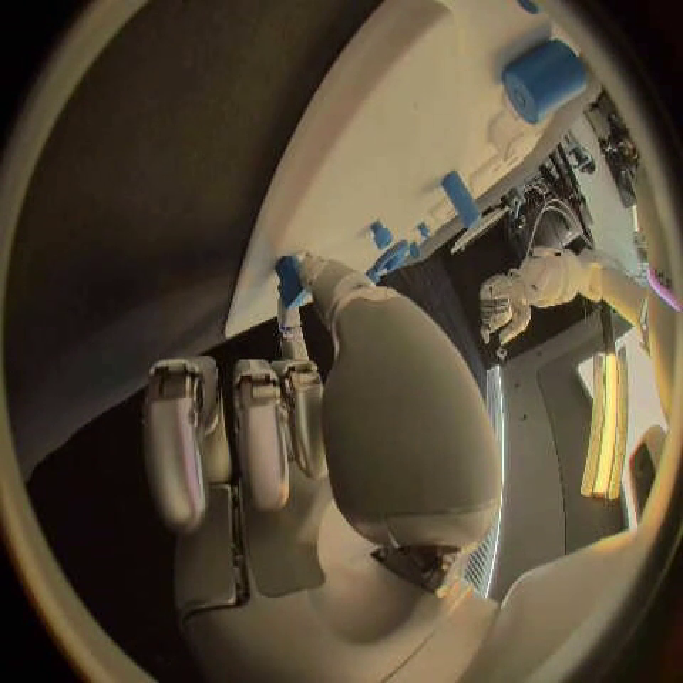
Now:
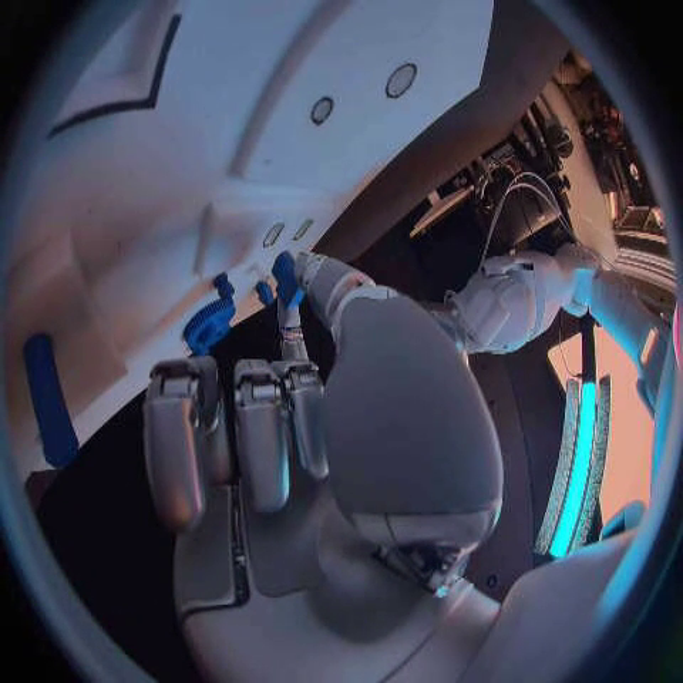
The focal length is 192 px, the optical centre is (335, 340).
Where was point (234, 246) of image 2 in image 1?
[447, 207]
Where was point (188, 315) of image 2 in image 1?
[399, 240]
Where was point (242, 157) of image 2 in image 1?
[477, 174]
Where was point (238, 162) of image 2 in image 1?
[475, 175]
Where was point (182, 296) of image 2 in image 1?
[416, 222]
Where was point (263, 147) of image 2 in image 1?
[483, 174]
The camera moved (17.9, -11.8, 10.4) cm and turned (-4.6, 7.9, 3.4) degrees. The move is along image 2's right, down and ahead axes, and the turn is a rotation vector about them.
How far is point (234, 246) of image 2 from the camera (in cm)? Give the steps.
Match in image 1: (447, 207)
Lens distortion: too large to triangulate
Depth: about 11.1 cm
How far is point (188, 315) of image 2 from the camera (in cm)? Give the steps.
Match in image 1: (399, 240)
Lens distortion: too large to triangulate
Depth: about 14.2 cm
